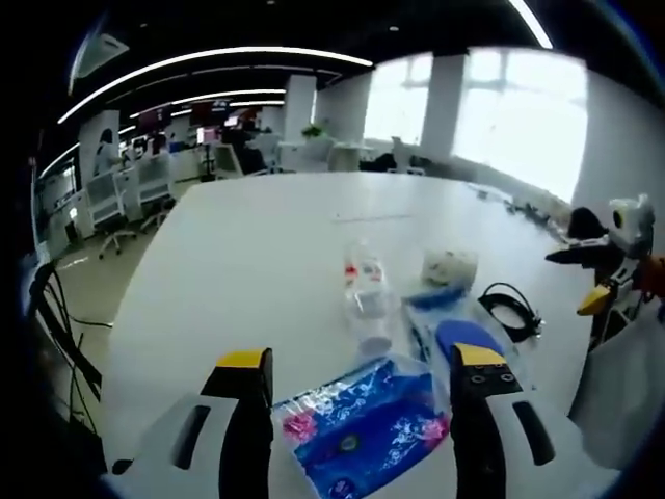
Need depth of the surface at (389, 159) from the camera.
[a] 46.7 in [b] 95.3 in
b
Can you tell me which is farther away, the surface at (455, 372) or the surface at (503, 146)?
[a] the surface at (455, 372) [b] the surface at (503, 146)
b
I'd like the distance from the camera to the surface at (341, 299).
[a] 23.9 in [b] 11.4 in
b
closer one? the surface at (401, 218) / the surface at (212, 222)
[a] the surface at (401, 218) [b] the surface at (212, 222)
b
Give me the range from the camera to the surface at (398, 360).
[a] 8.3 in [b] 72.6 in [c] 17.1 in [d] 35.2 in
a
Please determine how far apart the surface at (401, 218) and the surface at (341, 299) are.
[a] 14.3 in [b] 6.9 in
a
